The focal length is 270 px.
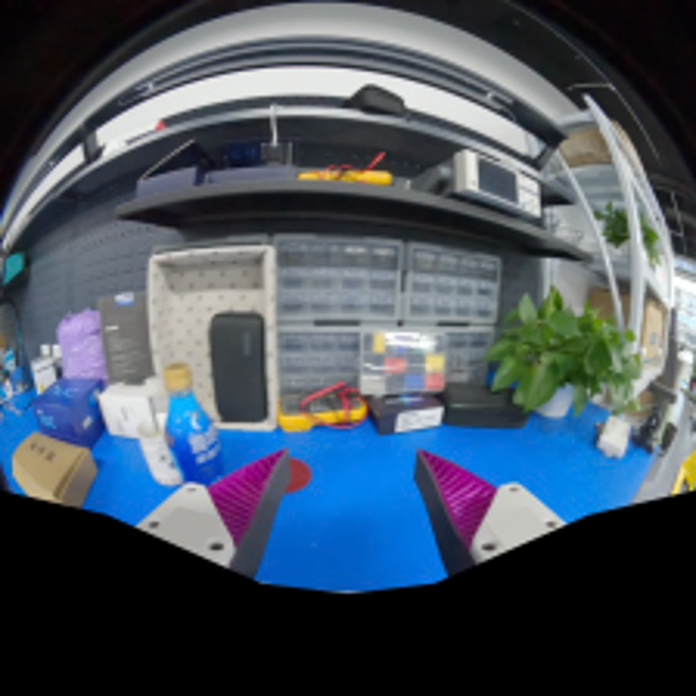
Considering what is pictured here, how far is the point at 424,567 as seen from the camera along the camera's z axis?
0.728 ft

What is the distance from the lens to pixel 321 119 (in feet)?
1.365

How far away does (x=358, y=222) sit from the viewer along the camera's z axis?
67.8cm

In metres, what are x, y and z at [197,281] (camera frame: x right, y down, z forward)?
(-0.312, -0.134, 0.482)

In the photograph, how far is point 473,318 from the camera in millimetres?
642

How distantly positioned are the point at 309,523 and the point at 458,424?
1.240 feet

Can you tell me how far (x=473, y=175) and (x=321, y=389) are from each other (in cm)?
53.5

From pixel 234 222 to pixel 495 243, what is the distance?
2.591ft

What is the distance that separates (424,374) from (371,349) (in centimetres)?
13.3

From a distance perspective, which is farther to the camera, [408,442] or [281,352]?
[281,352]

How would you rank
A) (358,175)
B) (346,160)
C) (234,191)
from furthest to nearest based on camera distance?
(346,160) → (358,175) → (234,191)

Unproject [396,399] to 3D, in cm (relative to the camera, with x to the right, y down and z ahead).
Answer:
(9.8, 11.2, 56.3)

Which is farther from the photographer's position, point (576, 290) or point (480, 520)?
point (576, 290)

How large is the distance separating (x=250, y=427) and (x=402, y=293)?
43.3 cm

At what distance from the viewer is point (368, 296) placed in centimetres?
58.0

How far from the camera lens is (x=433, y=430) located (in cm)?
53.1

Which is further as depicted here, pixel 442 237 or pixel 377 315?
pixel 442 237

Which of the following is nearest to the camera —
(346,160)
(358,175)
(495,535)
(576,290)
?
(495,535)

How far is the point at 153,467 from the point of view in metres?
0.292

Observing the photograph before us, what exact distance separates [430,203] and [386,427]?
42.3 centimetres

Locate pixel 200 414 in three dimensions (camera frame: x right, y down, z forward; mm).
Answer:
(-147, 67, 232)

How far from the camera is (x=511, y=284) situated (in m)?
0.805

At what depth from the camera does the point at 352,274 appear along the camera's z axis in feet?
1.842
